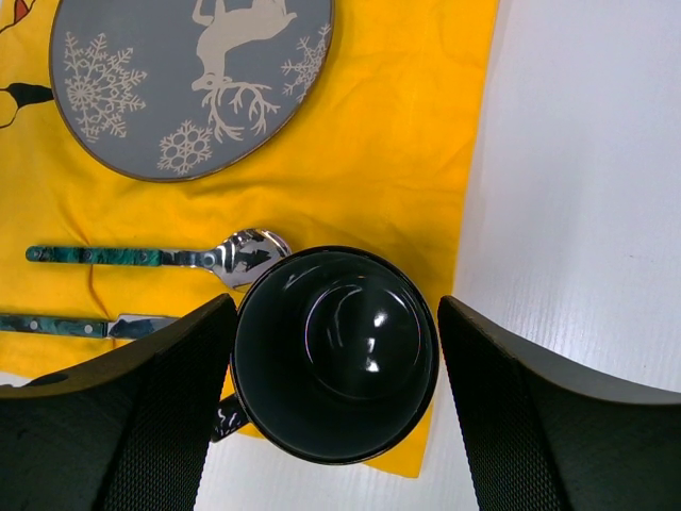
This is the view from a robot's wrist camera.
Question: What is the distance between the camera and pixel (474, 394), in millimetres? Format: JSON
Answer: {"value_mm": 111}

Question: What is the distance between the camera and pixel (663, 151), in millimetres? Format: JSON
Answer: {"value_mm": 230}

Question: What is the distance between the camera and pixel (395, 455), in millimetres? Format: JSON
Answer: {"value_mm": 240}

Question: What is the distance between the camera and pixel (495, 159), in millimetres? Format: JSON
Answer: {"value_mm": 248}

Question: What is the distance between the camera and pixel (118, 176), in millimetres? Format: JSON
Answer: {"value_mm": 296}

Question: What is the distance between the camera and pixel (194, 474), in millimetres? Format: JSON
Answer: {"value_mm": 110}

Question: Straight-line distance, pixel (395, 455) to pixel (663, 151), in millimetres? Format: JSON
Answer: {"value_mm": 228}

